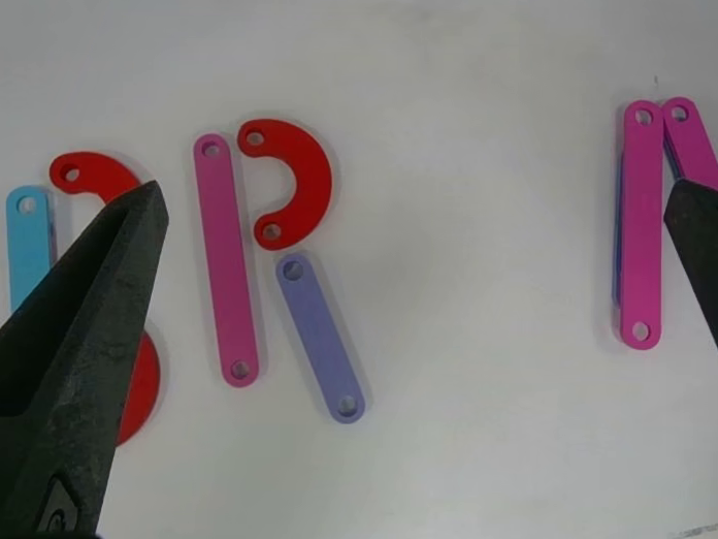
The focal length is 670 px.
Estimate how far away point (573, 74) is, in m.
0.37
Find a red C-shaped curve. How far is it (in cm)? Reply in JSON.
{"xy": [269, 137], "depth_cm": 35.0}
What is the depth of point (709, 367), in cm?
33.5
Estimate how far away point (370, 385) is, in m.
0.33
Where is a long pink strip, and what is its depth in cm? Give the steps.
Position in the image: (641, 155)
Edge pixels: (639, 348), (641, 100)
Span in pixels = sqrt((641 - 639)^2 + (348 - 100)^2) = 248 px
True span: about 13.0 cm
Depth = focal length * true span / span in pixels = 670 * 13.0 / 248 = 35.1 cm
